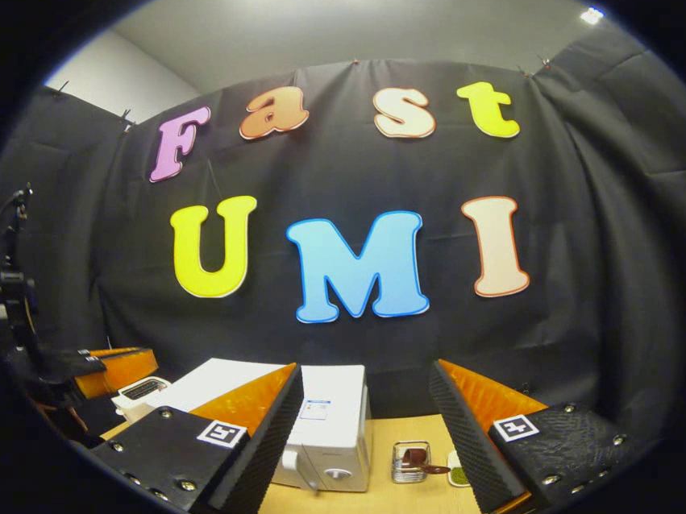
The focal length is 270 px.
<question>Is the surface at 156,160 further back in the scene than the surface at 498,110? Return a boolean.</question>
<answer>true</answer>
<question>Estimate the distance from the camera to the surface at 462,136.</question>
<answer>roughly 613 mm</answer>
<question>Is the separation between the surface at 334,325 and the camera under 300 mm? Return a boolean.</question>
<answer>false</answer>
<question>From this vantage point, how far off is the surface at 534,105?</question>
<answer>roughly 561 mm</answer>
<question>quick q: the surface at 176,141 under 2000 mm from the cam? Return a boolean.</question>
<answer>true</answer>
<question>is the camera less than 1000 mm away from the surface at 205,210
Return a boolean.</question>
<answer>true</answer>
